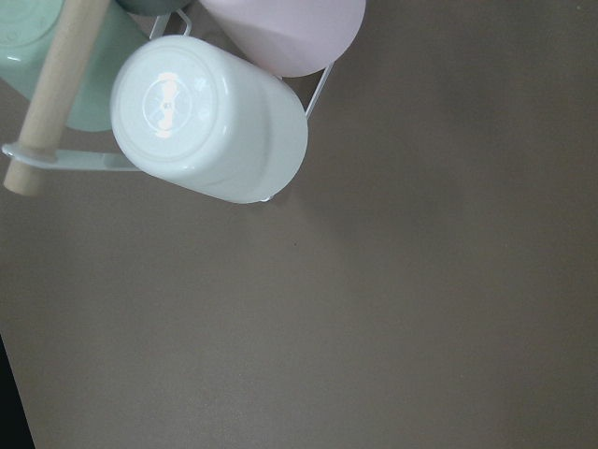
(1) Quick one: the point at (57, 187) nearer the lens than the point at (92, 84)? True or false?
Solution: false
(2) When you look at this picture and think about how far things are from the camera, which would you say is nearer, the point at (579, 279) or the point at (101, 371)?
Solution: point at (579, 279)
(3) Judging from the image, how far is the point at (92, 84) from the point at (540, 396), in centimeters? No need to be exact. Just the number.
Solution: 36
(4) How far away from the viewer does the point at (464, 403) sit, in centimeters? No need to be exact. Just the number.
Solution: 33
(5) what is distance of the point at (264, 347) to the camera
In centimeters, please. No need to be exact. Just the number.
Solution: 35
